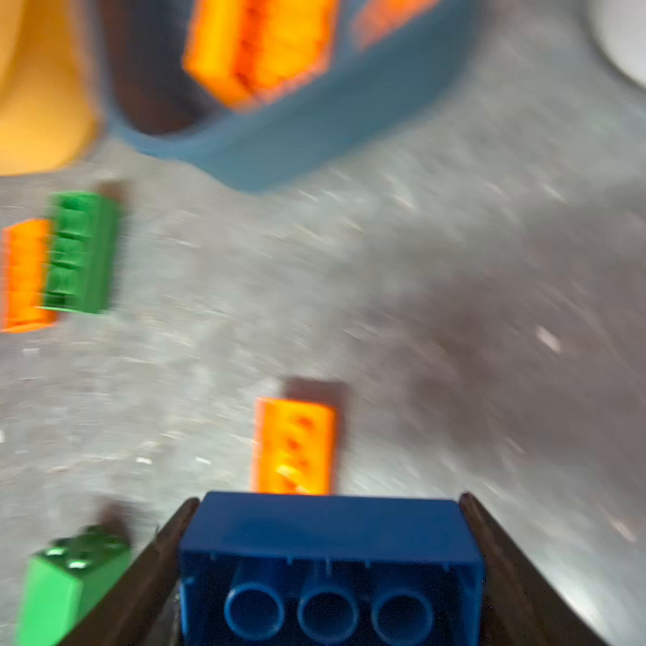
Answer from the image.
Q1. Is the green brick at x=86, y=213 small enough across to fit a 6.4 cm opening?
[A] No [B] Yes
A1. B

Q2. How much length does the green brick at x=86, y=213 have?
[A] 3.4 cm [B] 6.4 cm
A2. B

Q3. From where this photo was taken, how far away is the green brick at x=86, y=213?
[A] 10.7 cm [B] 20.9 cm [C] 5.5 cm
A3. B

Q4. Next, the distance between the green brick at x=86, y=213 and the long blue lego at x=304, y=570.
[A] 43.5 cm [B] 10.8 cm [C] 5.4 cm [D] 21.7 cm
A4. D

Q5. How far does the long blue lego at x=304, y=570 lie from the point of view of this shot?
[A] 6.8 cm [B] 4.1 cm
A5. A

